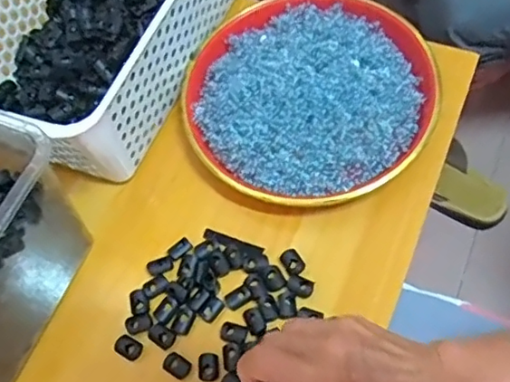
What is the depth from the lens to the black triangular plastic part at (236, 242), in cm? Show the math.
Edges: (203, 233), (262, 254)
Physical size across the line of sight ≈ 5.2 cm
Apparent size = √((262 − 203)² + (254 − 233)²) = 63 px
Focal length ≈ 580 px
Depth = focal length × physical size ÷ apparent size = 580 × 5.2 ÷ 63 = 47.9 cm
